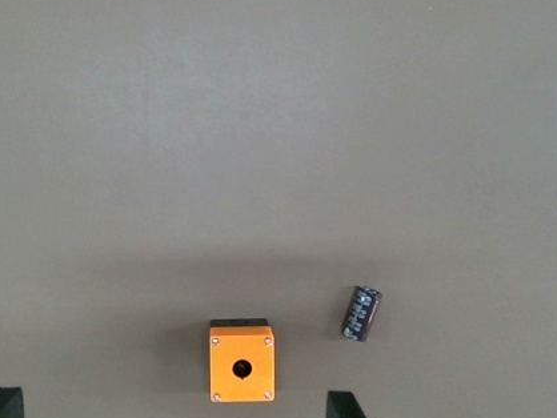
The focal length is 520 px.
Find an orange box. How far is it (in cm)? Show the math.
Location: (241, 344)
Endpoints: (242, 320), (242, 401)
Size in pixels = 401 - 320 = 81 px
Real size ~ 9.2 cm
Distance = focal length * real size / size in pixels = 520 * 9.2 / 81 = 59.1 cm
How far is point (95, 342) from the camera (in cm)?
63.8
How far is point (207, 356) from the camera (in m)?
0.641
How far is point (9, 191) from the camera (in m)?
0.617
